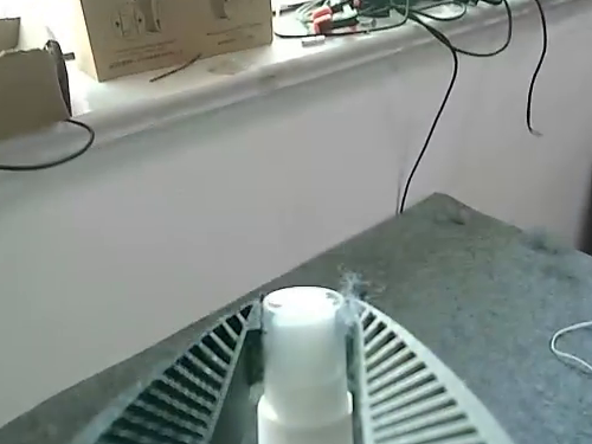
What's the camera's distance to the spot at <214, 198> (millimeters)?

Approximately 541 millimeters

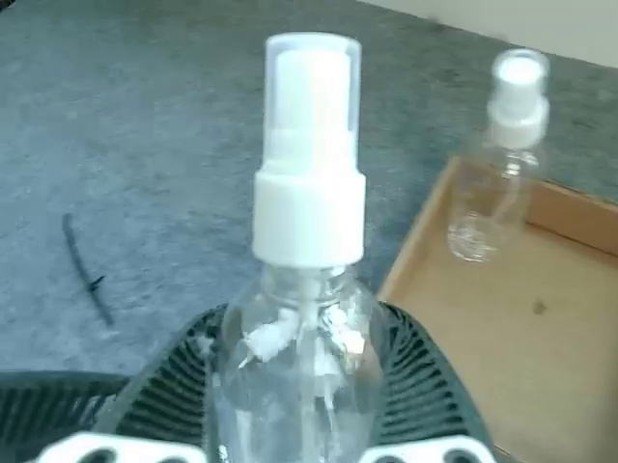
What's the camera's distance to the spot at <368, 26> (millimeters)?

Approximately 426 millimeters

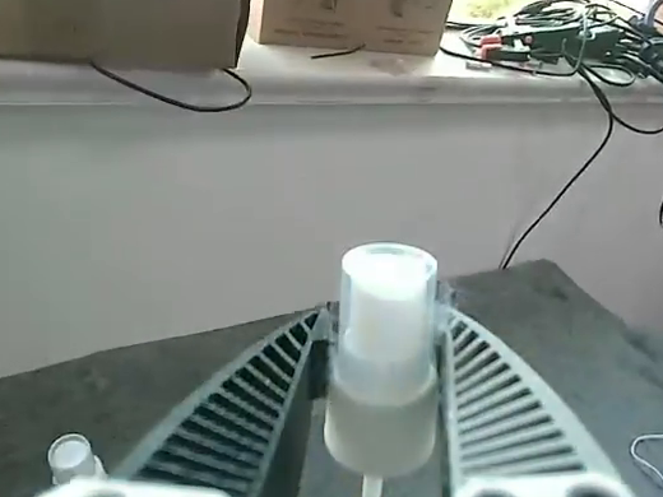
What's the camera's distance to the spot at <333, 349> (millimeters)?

Approximately 124 millimeters

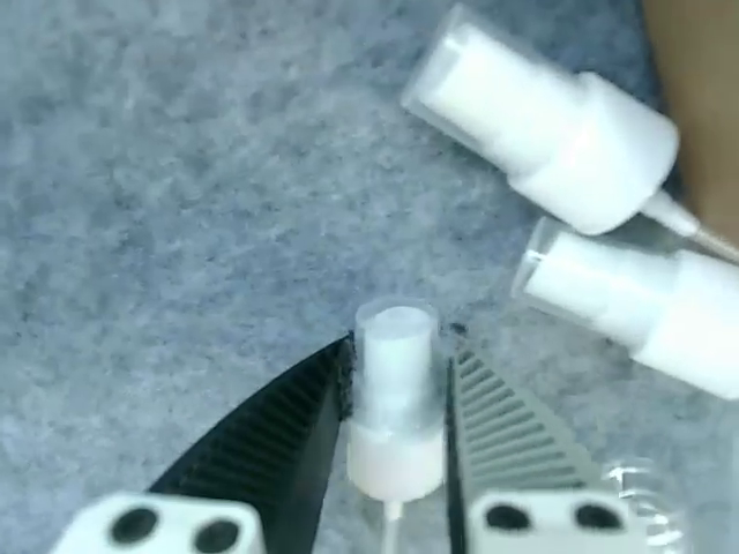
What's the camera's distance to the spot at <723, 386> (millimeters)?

Approximately 88 millimeters

